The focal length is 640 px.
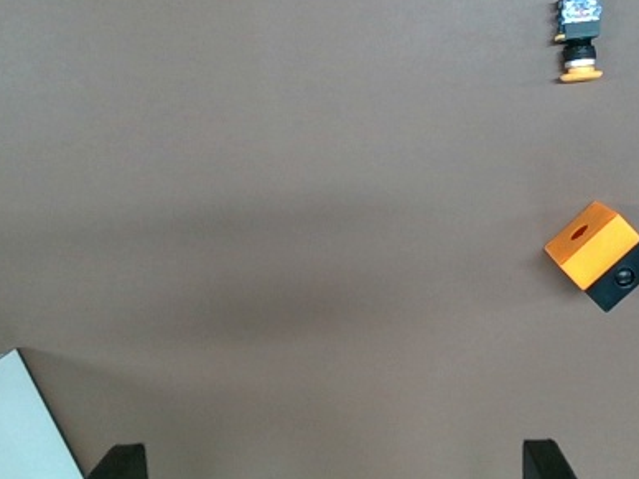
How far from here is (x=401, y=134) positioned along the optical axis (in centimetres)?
63.7

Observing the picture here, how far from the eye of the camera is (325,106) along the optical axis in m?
0.641

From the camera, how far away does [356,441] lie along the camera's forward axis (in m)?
0.723

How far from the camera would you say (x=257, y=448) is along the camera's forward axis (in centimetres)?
74.0

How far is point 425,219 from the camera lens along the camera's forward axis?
654 millimetres

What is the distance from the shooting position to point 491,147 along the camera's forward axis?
629 millimetres

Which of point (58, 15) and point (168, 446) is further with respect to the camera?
point (168, 446)

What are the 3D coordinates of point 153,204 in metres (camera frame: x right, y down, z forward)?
(-0.173, -0.037, 0.688)

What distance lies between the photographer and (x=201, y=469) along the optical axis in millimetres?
755

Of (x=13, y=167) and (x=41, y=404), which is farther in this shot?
(x=41, y=404)

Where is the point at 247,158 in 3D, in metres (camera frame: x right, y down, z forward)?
(-0.072, -0.083, 0.664)

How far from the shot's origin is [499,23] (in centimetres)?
60.0

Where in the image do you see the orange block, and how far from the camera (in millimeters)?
(603, 255), 566 millimeters

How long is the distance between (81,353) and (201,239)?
0.195 metres

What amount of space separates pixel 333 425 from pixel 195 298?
0.209 m

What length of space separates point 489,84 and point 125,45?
36.7 centimetres

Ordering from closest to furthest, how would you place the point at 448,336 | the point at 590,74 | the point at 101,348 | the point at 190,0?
the point at 590,74 → the point at 190,0 → the point at 448,336 → the point at 101,348

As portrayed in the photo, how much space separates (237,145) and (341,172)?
110 mm
